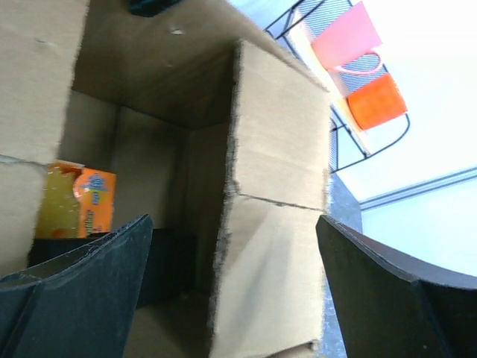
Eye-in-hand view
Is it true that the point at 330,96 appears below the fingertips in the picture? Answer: no
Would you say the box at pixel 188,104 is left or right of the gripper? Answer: left
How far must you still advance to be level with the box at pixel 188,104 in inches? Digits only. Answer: 5.5
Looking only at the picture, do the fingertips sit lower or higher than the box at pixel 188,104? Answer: lower
